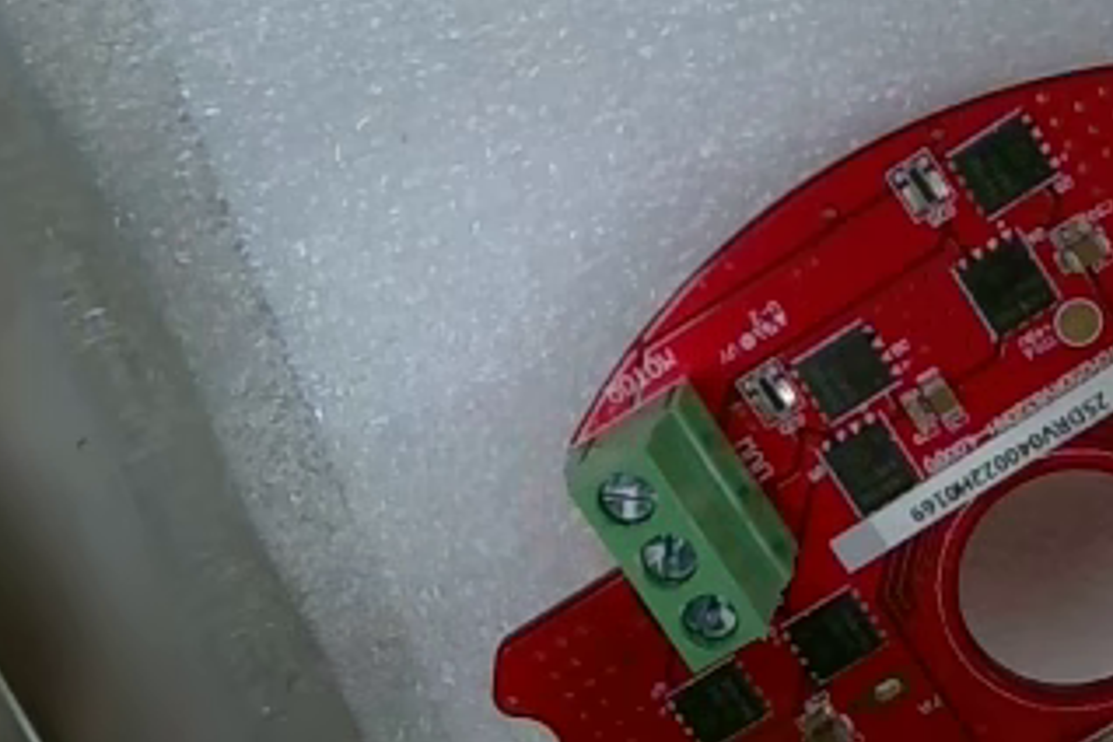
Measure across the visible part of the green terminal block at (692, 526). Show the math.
Physical size ~ 1.3 cm
Edges: (625, 572), (756, 484)
Size in the image = sqrt((756 - 625)**2 + (572 - 484)**2) = 158 px
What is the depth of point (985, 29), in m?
0.109
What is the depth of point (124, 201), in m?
0.108
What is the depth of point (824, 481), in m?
0.112
